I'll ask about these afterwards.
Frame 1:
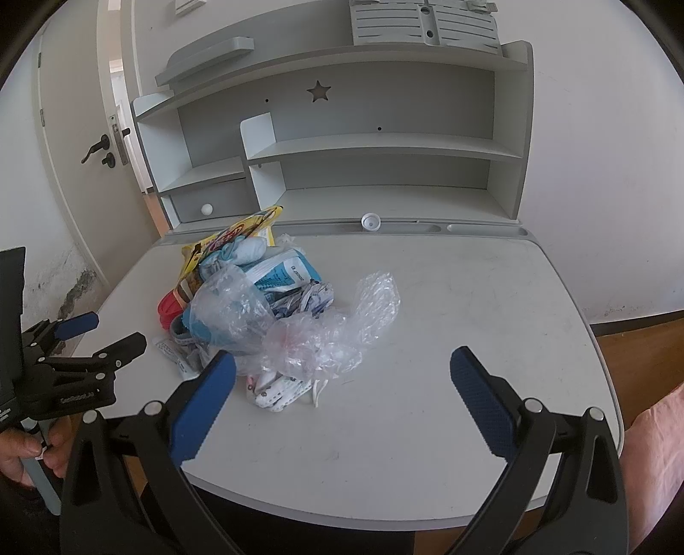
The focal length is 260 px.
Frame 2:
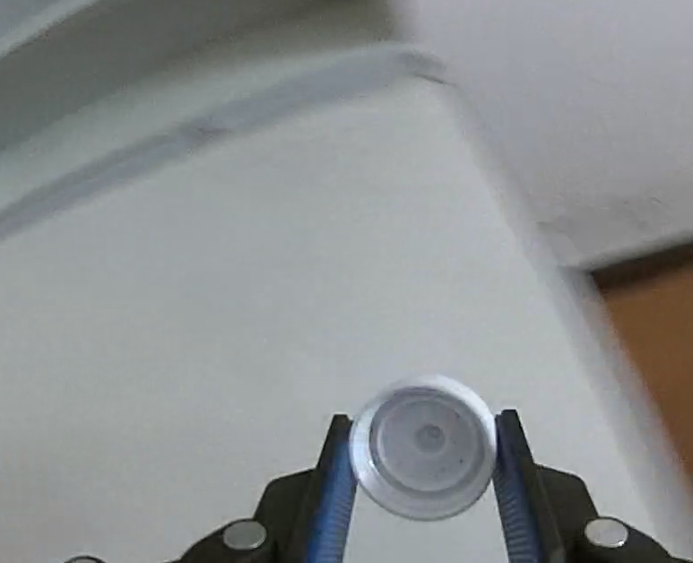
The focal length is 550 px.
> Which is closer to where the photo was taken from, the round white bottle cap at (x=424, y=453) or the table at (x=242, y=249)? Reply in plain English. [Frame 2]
Between the table at (x=242, y=249) and the round white bottle cap at (x=424, y=453), the nearer to the camera turns out to be the round white bottle cap.
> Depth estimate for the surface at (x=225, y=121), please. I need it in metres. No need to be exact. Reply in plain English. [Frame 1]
The distance from the camera to the surface at (x=225, y=121) is 0.47 metres.
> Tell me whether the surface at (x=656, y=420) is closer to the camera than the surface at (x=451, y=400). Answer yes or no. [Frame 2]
No.
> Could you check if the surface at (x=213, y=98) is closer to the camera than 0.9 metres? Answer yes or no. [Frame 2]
Yes.
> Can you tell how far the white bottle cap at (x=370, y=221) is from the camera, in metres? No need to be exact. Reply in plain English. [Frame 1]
The camera's distance to the white bottle cap at (x=370, y=221) comes out to 0.40 metres.
